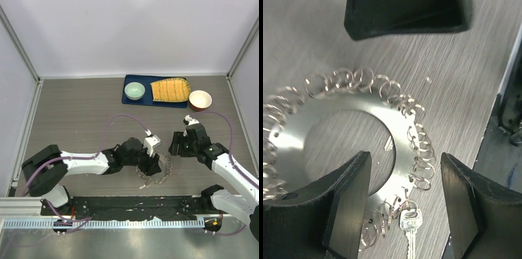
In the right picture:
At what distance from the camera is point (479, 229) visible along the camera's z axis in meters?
0.069

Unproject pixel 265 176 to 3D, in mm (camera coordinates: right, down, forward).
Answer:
(-104, 39, 182)

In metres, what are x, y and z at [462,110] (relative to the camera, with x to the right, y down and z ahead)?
(0.086, -0.023, 0.252)

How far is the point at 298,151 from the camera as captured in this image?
19.2cm

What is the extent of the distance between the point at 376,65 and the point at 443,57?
0.085 meters

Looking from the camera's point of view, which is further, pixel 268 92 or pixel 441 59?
pixel 441 59

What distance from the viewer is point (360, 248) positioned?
0.196m

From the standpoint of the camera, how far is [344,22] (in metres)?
0.128

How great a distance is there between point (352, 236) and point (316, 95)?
13.9cm

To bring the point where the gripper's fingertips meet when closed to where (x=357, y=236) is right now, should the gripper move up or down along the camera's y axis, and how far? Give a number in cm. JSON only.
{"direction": "down", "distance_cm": 3.8}

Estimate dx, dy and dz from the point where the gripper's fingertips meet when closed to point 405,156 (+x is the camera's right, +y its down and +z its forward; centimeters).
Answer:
(0.5, 0.9, 7.2)

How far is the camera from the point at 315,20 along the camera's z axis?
0.212 meters

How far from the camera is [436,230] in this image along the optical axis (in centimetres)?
22.1

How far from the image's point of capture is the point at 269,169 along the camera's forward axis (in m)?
0.184

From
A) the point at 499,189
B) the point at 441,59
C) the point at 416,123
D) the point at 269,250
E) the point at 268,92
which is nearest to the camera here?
the point at 269,250

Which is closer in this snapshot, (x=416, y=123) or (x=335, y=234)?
(x=335, y=234)

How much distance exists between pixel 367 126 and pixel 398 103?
1.67 inches

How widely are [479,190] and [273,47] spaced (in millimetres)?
207

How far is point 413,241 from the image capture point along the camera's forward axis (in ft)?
0.696

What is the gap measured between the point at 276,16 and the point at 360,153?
0.156 metres

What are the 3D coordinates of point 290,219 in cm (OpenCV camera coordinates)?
(-2.4, 2.1, 5.2)

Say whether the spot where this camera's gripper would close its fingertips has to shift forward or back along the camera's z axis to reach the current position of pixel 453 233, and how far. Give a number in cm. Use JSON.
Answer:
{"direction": "back", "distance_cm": 4.1}

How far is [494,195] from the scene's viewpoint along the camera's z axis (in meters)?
0.069

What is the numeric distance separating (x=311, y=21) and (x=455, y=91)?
17.0 cm

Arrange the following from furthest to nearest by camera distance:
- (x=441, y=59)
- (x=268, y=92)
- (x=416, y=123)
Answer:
(x=441, y=59)
(x=416, y=123)
(x=268, y=92)

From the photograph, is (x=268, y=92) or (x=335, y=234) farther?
(x=268, y=92)

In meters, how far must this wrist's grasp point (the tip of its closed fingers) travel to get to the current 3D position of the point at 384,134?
0.072
